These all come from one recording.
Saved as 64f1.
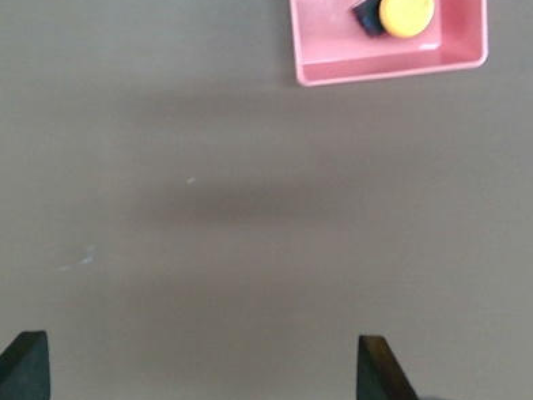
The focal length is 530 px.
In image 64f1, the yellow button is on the right.
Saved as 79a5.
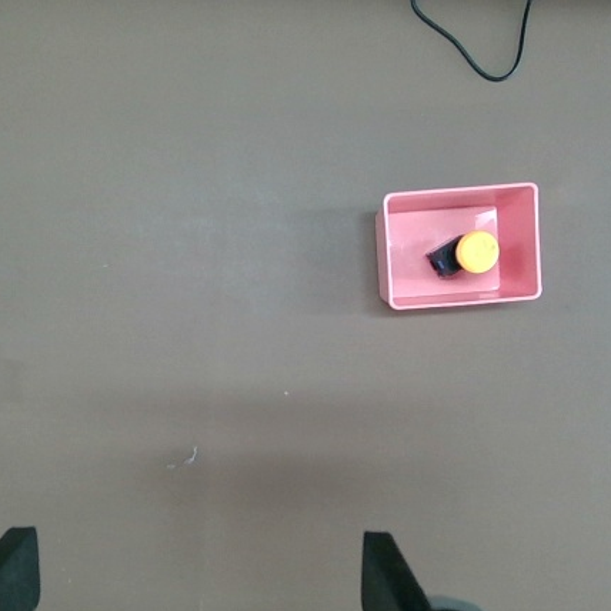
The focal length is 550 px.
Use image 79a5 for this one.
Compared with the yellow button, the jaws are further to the left in the image.
